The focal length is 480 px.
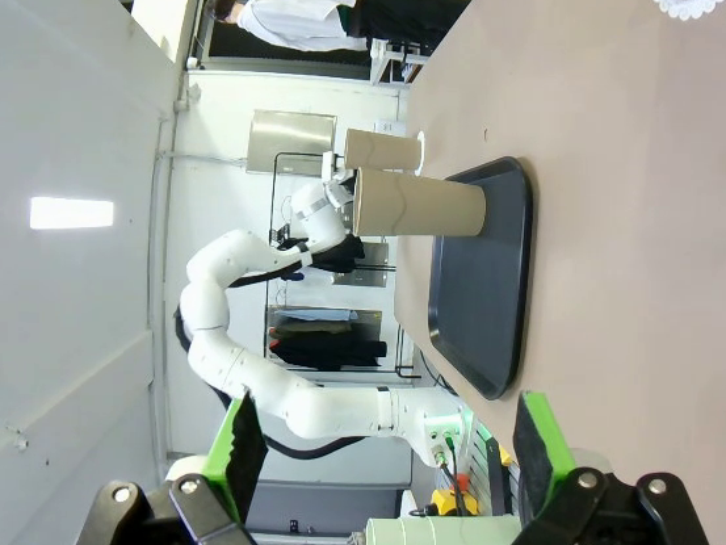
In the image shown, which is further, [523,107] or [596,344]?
[523,107]

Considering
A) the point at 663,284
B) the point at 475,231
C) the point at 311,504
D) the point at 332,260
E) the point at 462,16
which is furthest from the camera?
the point at 311,504

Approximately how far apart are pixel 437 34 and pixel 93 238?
8.366 feet

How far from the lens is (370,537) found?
26.05 inches

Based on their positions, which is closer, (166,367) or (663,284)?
(663,284)

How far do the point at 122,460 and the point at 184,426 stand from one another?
102.7 cm

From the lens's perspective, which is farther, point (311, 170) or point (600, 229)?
point (311, 170)

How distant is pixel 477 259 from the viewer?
0.585 meters

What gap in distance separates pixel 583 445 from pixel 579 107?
0.276 metres

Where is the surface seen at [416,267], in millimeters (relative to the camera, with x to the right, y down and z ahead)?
(109, -11, 961)

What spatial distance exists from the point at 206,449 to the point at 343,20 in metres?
3.989

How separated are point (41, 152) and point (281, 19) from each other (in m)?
1.535

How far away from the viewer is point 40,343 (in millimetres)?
2313

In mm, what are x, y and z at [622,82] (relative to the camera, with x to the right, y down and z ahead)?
(187, -139, 290)

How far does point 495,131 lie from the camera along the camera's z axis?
1.801 feet

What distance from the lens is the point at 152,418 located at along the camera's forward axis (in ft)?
13.056

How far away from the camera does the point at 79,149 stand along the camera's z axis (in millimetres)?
2617

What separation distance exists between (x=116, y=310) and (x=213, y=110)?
6.832 feet

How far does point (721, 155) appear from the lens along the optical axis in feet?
0.659

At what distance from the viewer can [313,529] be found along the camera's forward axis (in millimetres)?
4741

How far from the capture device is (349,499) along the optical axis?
474.1 centimetres

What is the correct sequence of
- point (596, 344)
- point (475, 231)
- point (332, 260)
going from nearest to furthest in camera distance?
point (596, 344)
point (475, 231)
point (332, 260)

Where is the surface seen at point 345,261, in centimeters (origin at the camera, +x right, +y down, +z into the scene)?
(-14.6, -8.9, 403.7)
